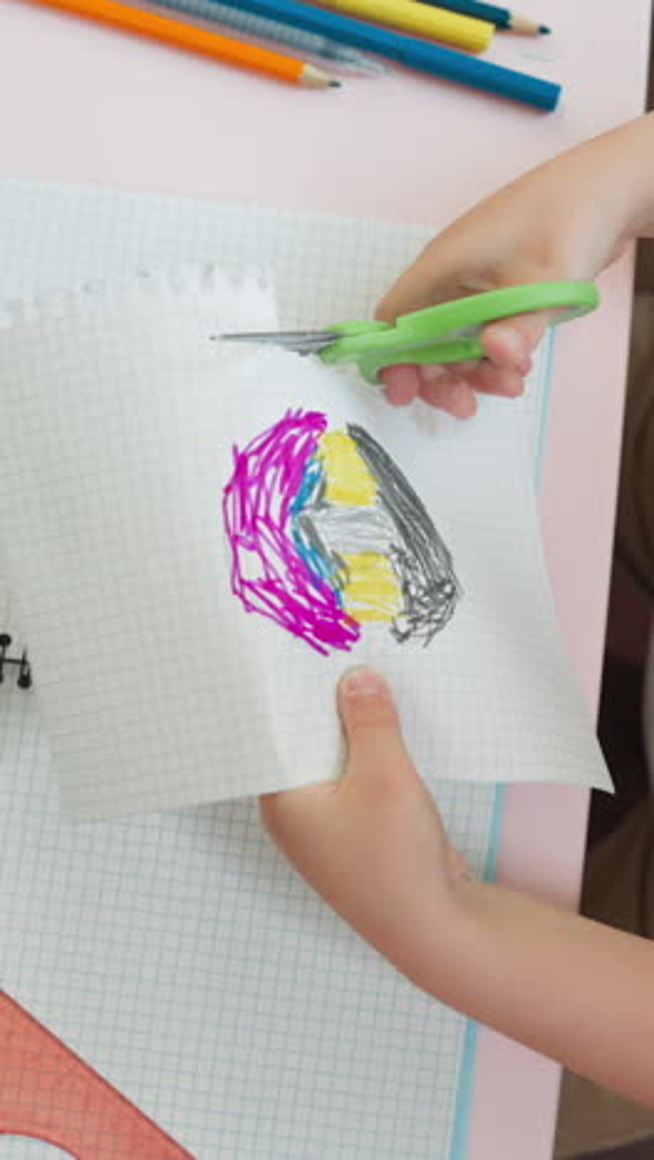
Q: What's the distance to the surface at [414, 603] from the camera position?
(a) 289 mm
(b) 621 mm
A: (b) 621 mm
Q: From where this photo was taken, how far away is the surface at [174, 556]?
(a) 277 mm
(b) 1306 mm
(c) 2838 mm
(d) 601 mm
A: (d) 601 mm
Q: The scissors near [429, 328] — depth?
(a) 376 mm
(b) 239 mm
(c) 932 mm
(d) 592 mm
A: (d) 592 mm
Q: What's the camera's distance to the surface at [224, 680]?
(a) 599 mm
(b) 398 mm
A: (a) 599 mm
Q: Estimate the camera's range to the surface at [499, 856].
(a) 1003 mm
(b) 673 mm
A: (b) 673 mm
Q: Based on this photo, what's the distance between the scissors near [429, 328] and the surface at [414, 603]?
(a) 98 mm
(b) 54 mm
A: (a) 98 mm
